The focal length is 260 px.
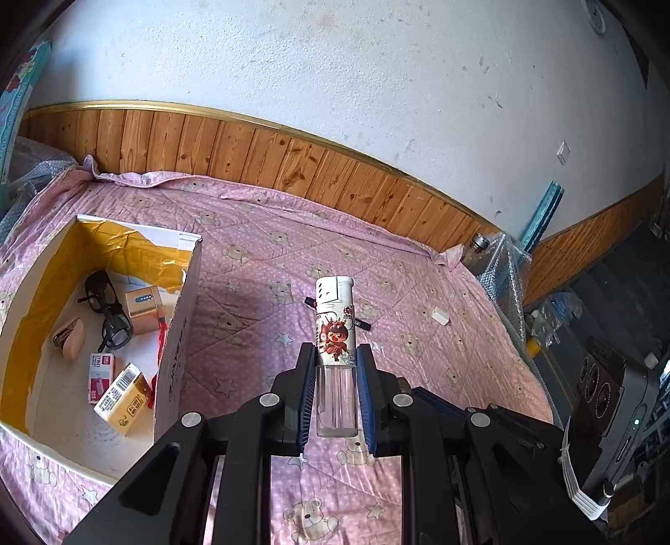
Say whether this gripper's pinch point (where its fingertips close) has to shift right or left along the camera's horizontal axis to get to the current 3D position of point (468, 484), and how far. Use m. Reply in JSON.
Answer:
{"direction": "right", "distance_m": 0.037}

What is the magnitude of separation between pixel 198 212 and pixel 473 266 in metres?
0.91

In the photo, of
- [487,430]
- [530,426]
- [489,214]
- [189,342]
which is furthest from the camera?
[489,214]

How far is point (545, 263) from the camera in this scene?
1141mm

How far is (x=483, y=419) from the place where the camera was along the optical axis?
0.206 feet

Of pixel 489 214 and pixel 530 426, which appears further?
pixel 489 214

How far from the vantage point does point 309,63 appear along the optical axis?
16.40 inches

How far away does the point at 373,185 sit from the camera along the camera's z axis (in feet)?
2.21

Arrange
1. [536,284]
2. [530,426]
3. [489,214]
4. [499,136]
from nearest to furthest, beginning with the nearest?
1. [530,426]
2. [499,136]
3. [489,214]
4. [536,284]

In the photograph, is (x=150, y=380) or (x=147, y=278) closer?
(x=150, y=380)

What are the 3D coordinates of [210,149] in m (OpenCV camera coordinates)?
(-0.301, -0.325, 0.507)

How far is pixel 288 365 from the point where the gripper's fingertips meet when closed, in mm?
251

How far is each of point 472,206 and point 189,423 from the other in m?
0.96

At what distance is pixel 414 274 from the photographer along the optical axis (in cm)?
72.7

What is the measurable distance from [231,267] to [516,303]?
0.96 metres

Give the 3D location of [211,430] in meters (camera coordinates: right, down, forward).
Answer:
(-0.039, 0.047, 0.066)

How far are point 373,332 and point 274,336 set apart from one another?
193 mm

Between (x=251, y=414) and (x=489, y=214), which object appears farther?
(x=489, y=214)

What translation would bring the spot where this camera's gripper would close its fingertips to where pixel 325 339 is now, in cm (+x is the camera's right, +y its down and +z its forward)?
(-0.4, -0.9, -1.2)

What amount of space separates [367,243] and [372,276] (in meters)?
0.15

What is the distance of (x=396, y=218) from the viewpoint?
30.12 inches

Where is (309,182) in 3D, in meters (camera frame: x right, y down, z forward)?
(-0.066, -0.266, 0.632)

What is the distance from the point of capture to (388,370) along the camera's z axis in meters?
0.43

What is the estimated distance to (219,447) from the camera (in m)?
0.06

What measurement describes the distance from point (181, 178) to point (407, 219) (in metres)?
0.66

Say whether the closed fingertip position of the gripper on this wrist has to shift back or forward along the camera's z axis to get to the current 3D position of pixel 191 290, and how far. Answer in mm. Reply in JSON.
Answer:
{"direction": "forward", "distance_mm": 157}

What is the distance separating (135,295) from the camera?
0.27 metres
